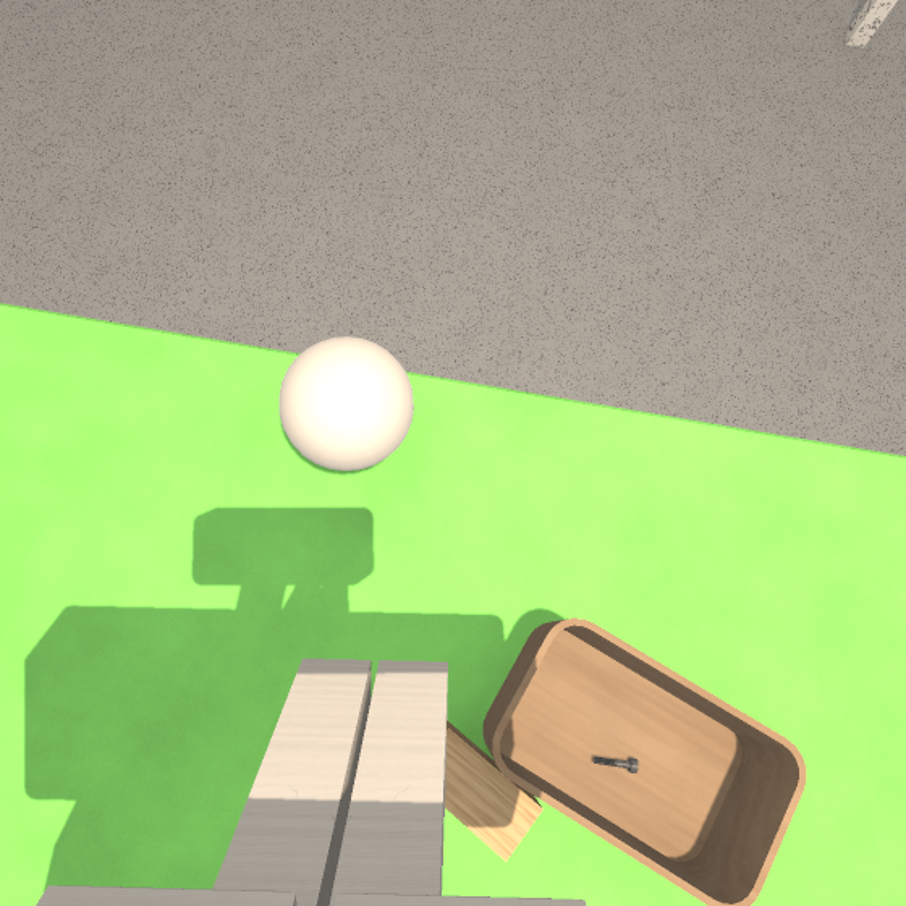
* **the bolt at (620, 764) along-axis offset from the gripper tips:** 167 mm.
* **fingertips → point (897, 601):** 308 mm.
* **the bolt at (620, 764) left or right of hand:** Right.
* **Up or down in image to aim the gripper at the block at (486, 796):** Down.
